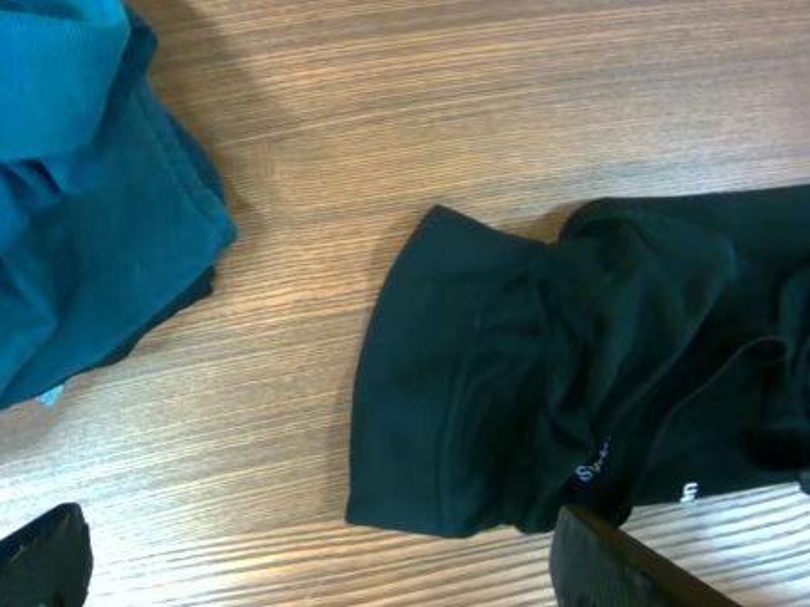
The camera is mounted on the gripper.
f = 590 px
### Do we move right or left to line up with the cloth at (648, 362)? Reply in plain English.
The cloth at (648, 362) is positioned to the gripper's right.

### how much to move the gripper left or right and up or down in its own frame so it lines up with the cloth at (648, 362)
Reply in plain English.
In the gripper's frame, pointing the fingers straight at the cloth at (648, 362) calls for a shift of 17.5 centimeters to the right and 8.4 centimeters down.

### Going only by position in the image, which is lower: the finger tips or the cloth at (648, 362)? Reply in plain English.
The finger tips are lower in the image.

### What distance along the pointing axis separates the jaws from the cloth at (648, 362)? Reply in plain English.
The fingertips would come level with the cloth at (648, 362) after a forward move of 20.6 centimeters.

